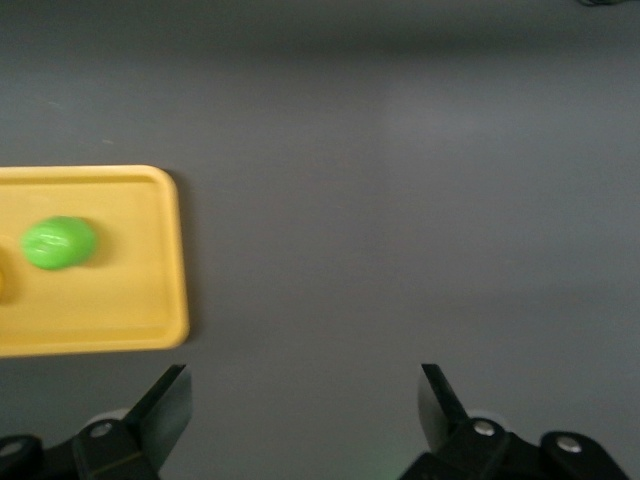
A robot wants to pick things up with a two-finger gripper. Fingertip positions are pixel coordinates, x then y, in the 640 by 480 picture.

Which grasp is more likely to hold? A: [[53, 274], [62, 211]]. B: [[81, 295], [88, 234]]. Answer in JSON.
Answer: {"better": "A", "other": "slips"}

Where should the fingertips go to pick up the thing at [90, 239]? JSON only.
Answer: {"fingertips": [[47, 210], [74, 272]]}

